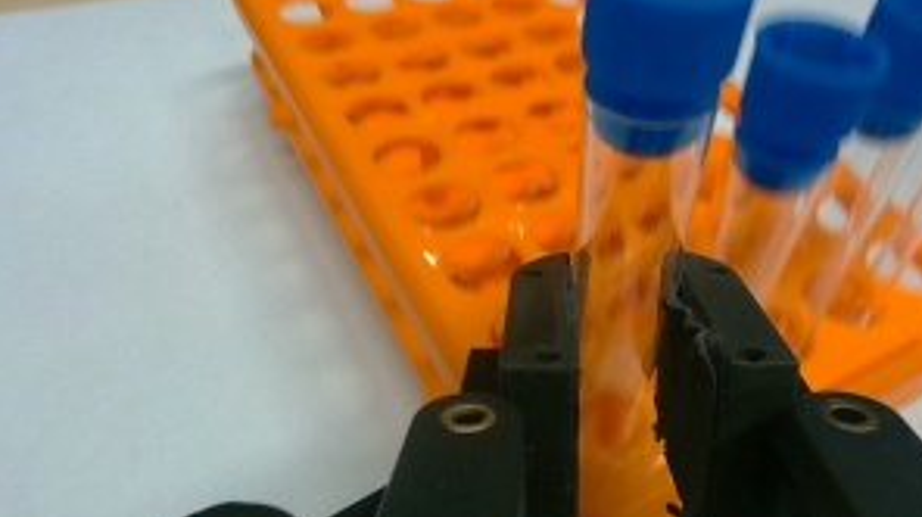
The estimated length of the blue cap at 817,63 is 2.1 centimetres.
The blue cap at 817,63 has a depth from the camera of 8.6 centimetres.
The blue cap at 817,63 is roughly 1.4 centimetres across.
